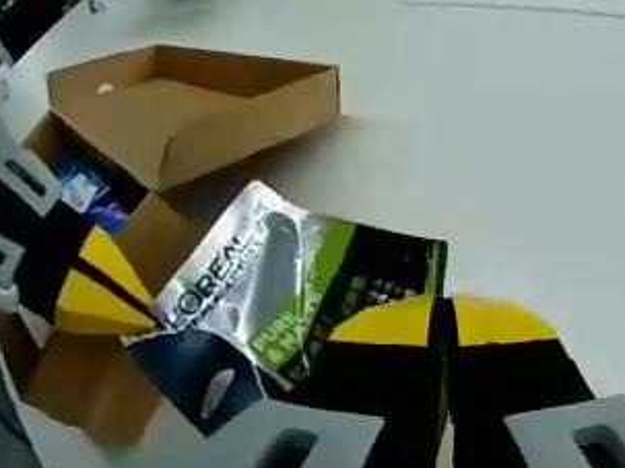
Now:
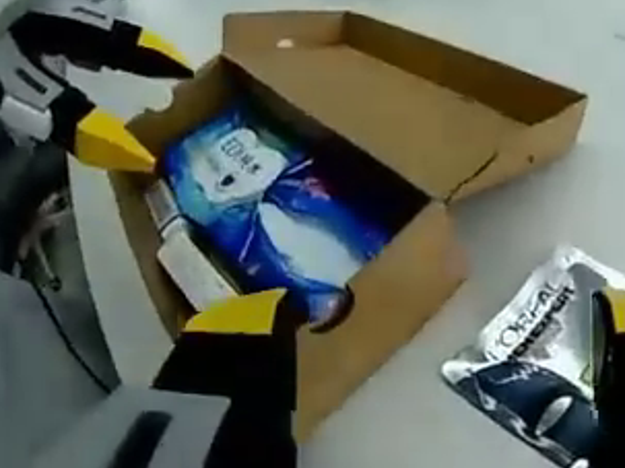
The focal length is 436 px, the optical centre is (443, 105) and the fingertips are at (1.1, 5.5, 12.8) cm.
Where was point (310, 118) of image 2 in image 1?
[93, 146]
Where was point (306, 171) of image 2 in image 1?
[107, 197]
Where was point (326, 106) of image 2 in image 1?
[109, 133]
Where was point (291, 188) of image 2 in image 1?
[97, 215]
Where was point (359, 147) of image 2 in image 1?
[116, 162]
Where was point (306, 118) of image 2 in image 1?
[94, 149]
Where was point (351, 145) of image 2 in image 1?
[112, 161]
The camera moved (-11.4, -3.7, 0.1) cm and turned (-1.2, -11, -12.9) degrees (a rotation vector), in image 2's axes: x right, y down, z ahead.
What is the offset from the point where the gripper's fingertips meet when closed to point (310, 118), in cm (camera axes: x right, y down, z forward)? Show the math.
In image 1: (93, 146)
Lens distortion: too large to triangulate
Depth by eye ≈ 28.4 cm
Right of the camera ≈ -9.0 cm
Down from the camera ≈ 0.8 cm
From the fingertips = (right, down, depth) - fingertips = (-9.0, 0.8, 28.4) - (1.1, 5.5, 12.8) = (-10.1, -4.7, 15.6) cm
Would the fingertips close on that exact spot? no
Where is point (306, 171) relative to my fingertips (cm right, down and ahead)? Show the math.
In image 1: (107, 197)
Lens distortion: too large to triangulate
Depth by eye ≈ 30.6 cm
Right of the camera ≈ -10.0 cm
Down from the camera ≈ 4.8 cm
From the fingertips = (right, down, depth) - fingertips = (-10.0, 4.8, 30.6) - (1.1, 5.5, 12.8) = (-11.1, -0.7, 17.8) cm
Would the fingertips close on that exact spot? no
